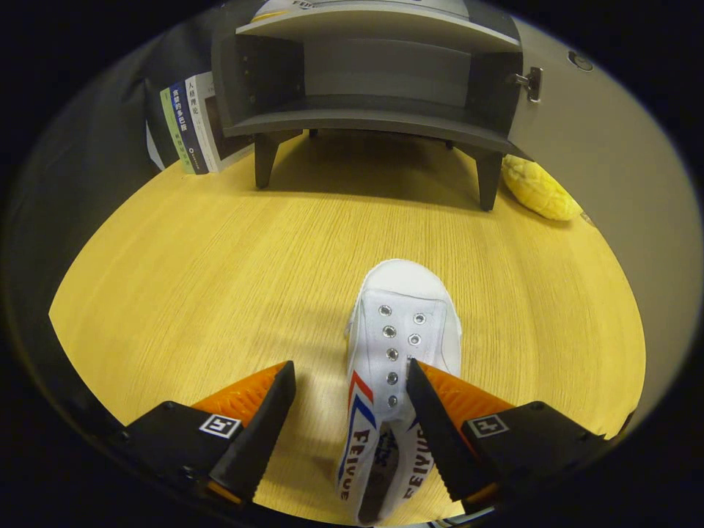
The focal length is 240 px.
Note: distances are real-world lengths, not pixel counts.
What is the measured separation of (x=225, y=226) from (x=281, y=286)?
13.5 cm

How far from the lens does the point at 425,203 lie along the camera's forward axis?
12.73 inches

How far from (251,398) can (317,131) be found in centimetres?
60.0

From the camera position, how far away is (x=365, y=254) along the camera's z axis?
0.255 m

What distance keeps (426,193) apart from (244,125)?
27.5cm

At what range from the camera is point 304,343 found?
0.613 feet

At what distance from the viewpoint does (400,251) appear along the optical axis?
261 mm

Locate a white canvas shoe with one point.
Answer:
(400, 330)

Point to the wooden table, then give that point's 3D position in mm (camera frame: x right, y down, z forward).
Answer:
(196, 293), at (-162, 34, 212)

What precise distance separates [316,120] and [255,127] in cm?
7.4

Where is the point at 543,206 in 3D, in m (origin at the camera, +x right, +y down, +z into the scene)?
(0.313, -0.114, 0.292)

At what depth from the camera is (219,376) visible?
160 mm

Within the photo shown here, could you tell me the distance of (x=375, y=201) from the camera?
32.0 cm

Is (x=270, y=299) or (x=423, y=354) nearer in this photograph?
(x=423, y=354)

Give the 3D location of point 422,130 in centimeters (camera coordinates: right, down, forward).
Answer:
(7.3, -16.5, 21.2)

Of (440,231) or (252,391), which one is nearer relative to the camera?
(252,391)

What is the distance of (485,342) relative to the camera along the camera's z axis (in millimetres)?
193

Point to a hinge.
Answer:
[531,82]

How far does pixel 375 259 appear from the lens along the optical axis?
252 mm

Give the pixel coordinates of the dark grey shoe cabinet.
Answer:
(381, 81)

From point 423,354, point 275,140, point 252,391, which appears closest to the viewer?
point 252,391
